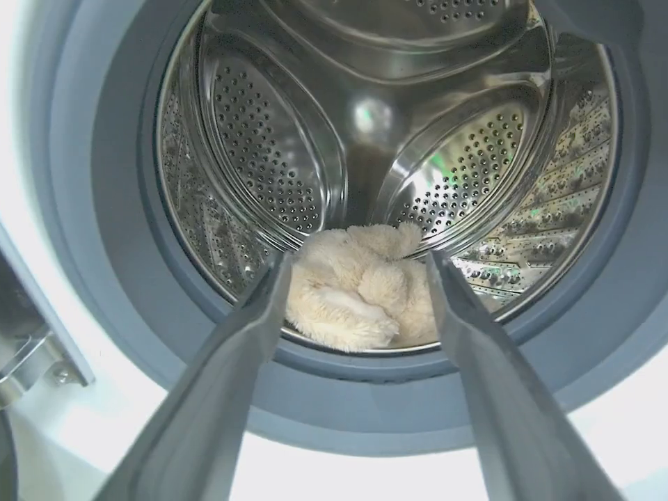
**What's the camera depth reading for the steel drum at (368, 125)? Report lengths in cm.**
50.4 centimeters

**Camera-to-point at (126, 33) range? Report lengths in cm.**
12.6 centimeters

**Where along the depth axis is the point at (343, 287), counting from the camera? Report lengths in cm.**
35.0 centimeters

